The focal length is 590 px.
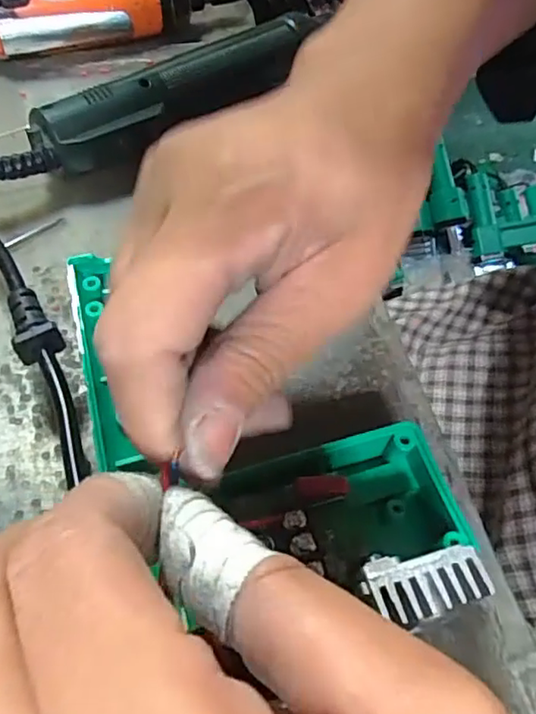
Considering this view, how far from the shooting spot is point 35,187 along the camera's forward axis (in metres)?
0.303

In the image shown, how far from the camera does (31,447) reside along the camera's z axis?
0.218m

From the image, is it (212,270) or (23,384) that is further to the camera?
(23,384)

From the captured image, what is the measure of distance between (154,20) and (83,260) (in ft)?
0.843

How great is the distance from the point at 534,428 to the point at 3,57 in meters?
0.401

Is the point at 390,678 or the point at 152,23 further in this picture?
the point at 152,23

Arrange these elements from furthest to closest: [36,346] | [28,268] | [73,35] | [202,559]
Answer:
[73,35], [28,268], [36,346], [202,559]

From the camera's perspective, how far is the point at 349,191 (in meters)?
0.140

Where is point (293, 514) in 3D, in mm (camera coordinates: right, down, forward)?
(7, 47, 190)

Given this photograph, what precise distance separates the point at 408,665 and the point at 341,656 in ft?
0.033

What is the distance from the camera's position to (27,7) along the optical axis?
352 mm

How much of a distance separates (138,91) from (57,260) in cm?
10.4

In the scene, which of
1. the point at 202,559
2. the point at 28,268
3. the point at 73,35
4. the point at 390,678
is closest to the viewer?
the point at 390,678

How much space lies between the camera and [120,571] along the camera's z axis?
3.57 inches

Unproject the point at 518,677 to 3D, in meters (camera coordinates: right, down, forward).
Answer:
(0.072, 0.092, 0.192)

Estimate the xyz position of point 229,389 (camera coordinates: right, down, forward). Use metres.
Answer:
(-0.009, 0.007, 0.136)

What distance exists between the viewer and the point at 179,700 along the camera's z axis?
75mm

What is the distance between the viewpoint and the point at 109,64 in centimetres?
37.8

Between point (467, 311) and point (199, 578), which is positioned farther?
point (467, 311)

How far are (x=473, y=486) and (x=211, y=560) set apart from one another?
0.936ft

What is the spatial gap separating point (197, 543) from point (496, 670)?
0.396ft

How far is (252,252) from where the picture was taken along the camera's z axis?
5.02 inches

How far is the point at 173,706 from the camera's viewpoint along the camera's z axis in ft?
0.242
